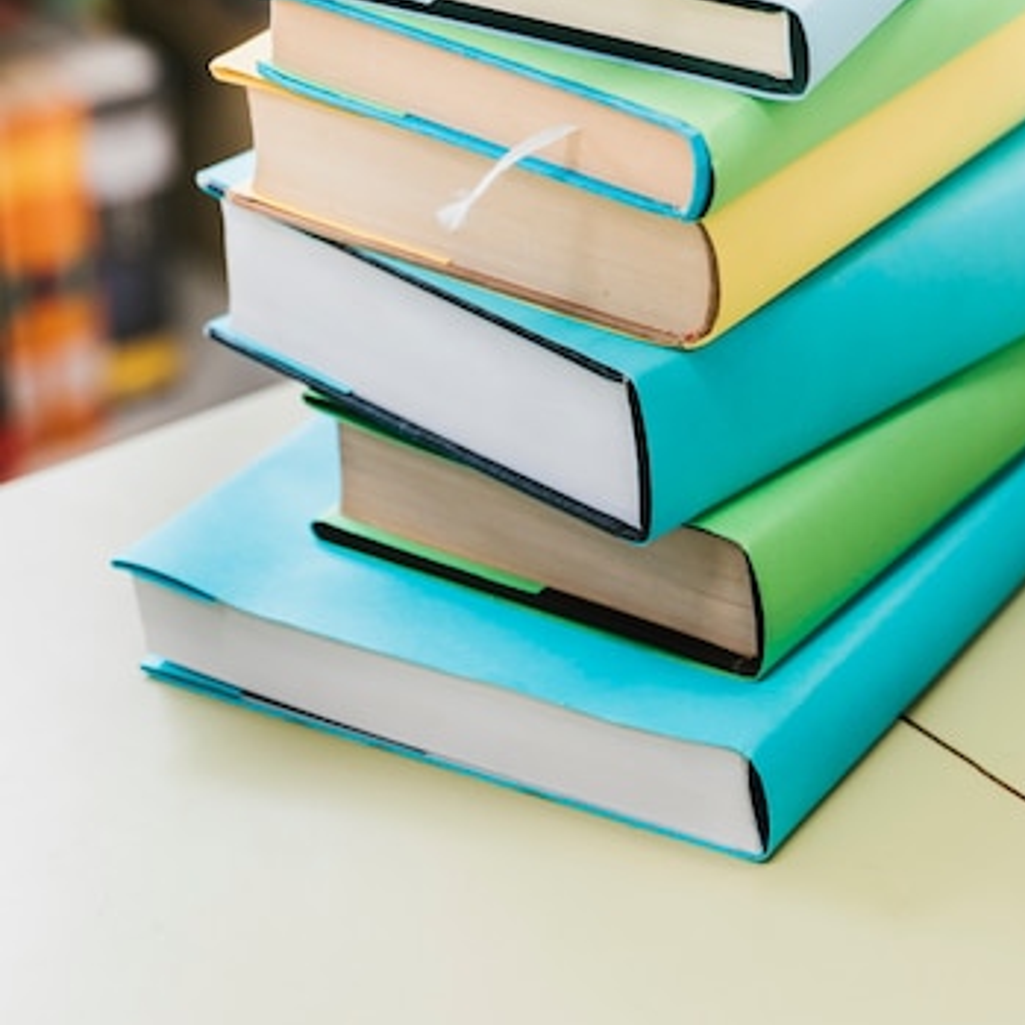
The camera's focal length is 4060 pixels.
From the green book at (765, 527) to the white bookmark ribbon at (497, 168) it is ten centimetres.
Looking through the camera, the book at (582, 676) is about ninety-six centimetres away.
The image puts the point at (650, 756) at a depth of ninety-five centimetres.
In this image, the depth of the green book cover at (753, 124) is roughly ninety-two centimetres.
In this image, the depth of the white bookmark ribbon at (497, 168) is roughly ninety-three centimetres.
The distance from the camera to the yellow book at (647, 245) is ninety-three centimetres.
